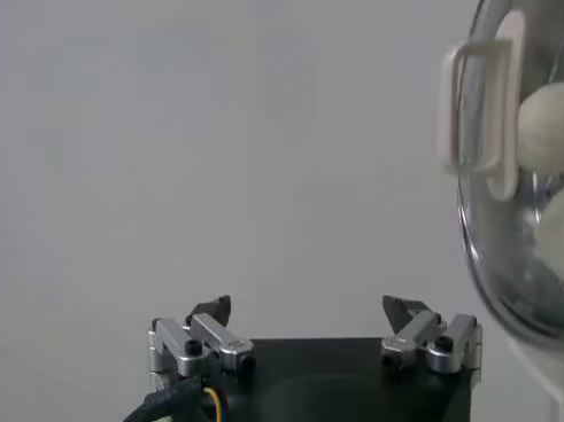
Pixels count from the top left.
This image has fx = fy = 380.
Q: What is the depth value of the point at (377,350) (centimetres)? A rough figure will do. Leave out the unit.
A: 16
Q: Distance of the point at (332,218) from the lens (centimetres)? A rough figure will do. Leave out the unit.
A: 59
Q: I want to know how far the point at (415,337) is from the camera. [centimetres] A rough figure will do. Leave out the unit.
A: 16
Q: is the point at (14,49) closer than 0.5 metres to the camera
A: No
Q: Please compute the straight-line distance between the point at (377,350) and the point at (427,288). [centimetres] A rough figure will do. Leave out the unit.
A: 45
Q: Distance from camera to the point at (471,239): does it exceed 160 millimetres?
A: Yes
